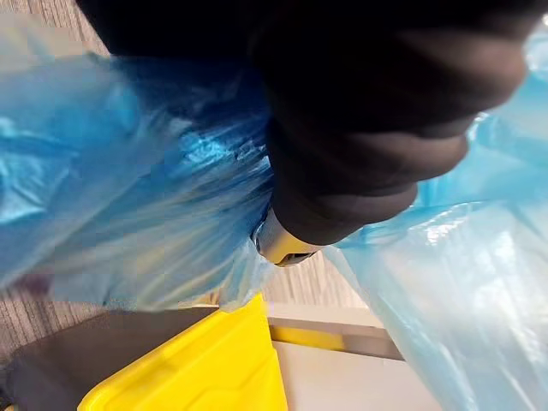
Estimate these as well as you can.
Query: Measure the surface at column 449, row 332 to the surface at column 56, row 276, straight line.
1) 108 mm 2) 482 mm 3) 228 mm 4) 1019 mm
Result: 3) 228 mm
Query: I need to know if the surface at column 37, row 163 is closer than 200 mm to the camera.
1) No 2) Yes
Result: 2) Yes
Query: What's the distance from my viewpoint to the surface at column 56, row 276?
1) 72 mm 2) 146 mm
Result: 2) 146 mm
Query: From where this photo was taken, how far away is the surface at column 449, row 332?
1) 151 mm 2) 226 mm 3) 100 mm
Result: 1) 151 mm
